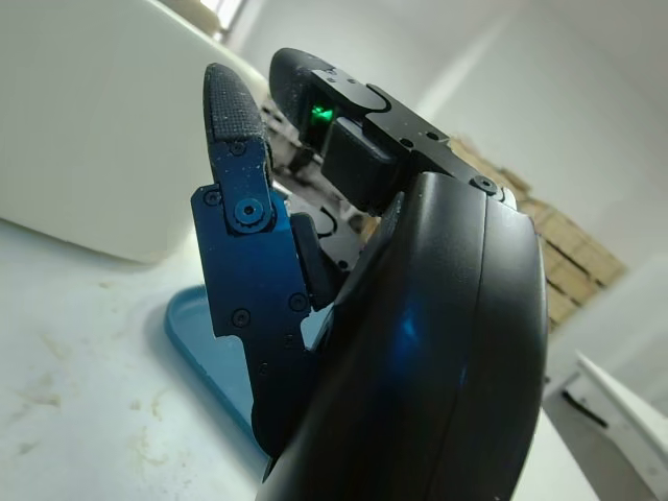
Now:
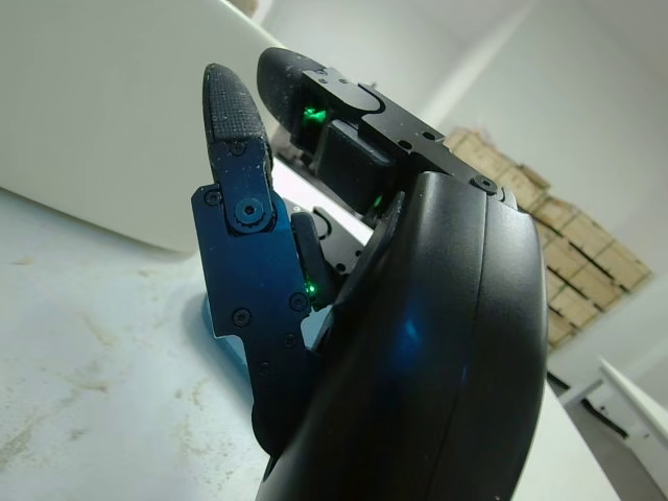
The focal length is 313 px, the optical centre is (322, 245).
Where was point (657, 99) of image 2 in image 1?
[627, 100]
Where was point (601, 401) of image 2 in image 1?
[581, 393]
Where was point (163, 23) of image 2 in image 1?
[113, 34]
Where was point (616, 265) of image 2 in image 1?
[591, 261]
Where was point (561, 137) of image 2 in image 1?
[535, 138]
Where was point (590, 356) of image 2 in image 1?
[569, 350]
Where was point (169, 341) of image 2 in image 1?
[128, 352]
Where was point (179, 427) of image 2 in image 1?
[135, 439]
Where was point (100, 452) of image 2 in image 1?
[51, 466]
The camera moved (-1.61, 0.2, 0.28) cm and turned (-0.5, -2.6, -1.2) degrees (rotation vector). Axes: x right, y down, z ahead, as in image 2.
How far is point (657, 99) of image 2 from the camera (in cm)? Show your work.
Same point in image 1: (627, 100)
Lens distortion: too large to triangulate
Depth ≈ 259.0 cm
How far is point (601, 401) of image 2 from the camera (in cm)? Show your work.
Same point in image 1: (581, 393)
Lens distortion: too large to triangulate
Depth ≈ 334.3 cm
